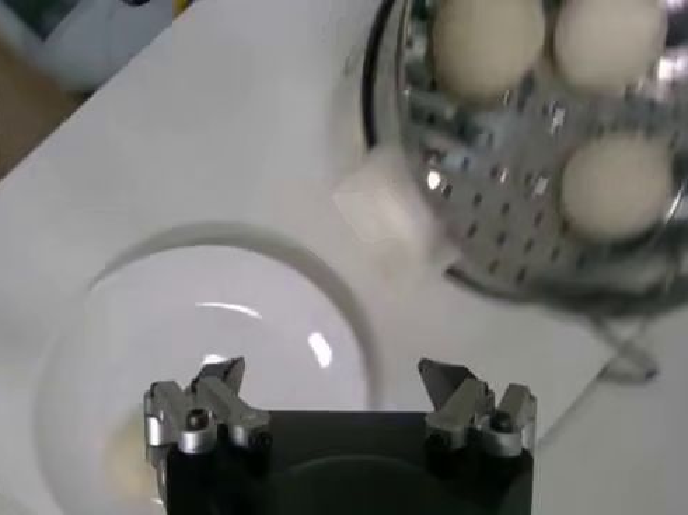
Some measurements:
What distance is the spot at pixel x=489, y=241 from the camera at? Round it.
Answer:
The spot at pixel x=489, y=241 sits about 36 centimetres away.
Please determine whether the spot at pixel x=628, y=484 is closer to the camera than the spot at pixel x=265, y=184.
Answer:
Nope.
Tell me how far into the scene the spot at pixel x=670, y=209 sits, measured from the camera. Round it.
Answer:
Estimated at 39 centimetres.
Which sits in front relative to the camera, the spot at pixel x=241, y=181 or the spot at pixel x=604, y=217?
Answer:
The spot at pixel x=604, y=217 is the nearer one.
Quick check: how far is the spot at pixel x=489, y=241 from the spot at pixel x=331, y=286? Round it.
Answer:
Close to 18 centimetres.
